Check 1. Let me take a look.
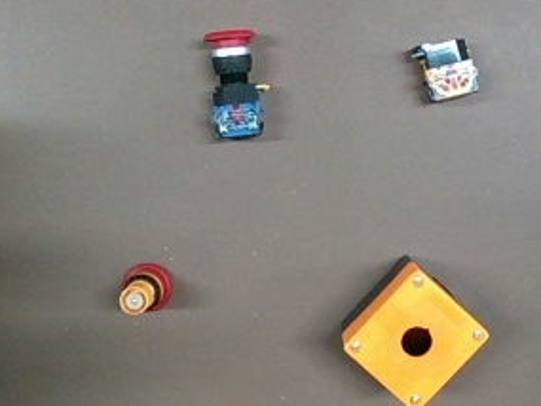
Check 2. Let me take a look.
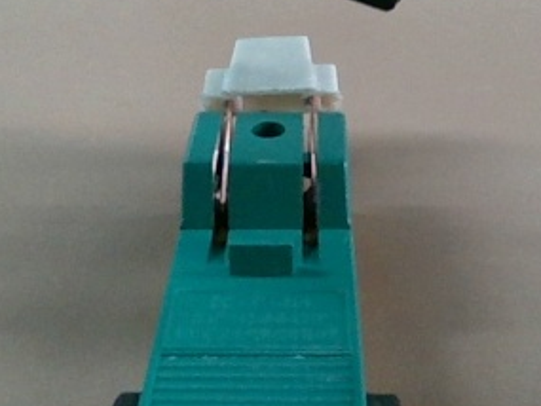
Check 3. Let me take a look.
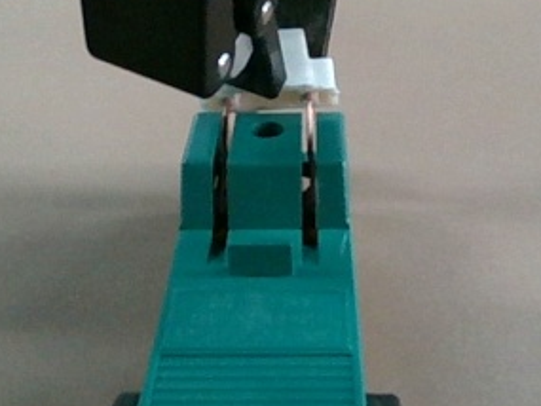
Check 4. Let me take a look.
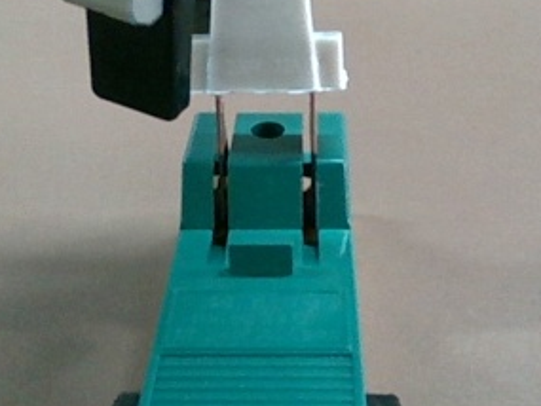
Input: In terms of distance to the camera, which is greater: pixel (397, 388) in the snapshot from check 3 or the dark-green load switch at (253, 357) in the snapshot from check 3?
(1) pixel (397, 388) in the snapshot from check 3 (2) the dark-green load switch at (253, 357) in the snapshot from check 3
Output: (1)
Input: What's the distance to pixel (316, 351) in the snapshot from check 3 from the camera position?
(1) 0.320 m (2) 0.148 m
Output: (2)
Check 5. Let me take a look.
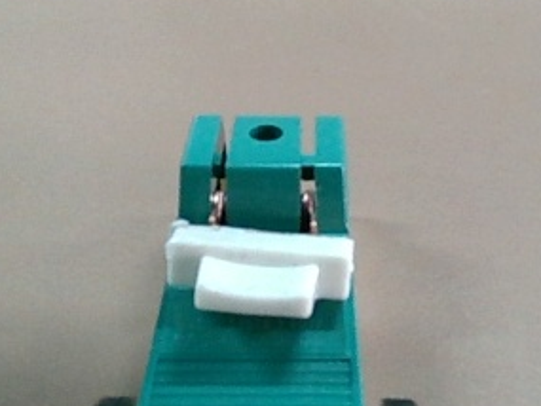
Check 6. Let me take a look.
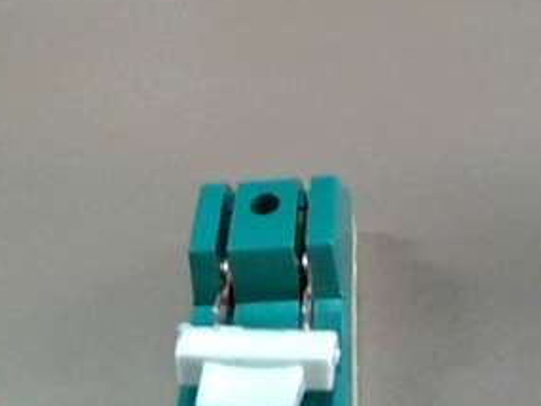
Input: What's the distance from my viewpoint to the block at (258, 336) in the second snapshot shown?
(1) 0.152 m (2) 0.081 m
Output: (1)
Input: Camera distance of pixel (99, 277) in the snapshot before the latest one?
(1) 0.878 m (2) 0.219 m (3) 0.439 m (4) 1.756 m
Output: (2)
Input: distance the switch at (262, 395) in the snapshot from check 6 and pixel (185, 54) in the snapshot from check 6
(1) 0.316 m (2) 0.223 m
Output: (2)
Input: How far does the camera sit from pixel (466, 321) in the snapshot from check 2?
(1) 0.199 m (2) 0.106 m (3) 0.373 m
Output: (1)
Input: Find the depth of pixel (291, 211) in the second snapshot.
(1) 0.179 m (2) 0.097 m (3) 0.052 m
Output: (1)
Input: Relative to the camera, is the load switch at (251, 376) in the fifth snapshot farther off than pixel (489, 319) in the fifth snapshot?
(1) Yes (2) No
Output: (2)
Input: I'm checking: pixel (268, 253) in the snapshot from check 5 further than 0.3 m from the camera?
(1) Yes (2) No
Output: (2)
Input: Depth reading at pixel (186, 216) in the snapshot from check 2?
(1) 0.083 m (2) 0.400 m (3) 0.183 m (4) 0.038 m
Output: (3)
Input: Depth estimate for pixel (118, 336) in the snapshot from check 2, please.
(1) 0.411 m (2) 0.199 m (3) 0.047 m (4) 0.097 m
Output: (2)
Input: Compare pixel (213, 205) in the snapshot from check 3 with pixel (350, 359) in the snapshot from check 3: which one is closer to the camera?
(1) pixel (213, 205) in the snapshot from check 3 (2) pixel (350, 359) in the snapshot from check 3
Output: (2)
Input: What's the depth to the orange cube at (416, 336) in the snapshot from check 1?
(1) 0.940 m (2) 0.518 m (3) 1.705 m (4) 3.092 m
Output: (2)
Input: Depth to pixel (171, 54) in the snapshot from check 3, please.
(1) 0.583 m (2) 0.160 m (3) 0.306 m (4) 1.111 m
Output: (2)
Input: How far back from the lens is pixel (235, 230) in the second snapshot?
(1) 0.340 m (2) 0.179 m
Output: (2)
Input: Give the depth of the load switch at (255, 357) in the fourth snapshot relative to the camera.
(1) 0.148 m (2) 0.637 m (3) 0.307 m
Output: (1)
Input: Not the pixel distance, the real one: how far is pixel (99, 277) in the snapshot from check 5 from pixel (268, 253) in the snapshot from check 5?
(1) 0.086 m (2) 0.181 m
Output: (1)
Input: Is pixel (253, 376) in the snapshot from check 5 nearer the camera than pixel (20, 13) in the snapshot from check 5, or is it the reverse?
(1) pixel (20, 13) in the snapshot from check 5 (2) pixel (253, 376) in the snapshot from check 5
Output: (2)
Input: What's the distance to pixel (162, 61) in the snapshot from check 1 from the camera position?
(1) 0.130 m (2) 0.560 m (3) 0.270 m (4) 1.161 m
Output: (2)
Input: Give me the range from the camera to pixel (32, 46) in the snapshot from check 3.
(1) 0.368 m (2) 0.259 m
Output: (1)
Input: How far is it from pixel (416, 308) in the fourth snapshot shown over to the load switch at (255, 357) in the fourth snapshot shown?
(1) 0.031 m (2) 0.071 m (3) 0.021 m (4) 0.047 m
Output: (2)
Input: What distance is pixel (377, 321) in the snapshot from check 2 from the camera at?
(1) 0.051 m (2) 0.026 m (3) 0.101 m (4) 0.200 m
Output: (4)
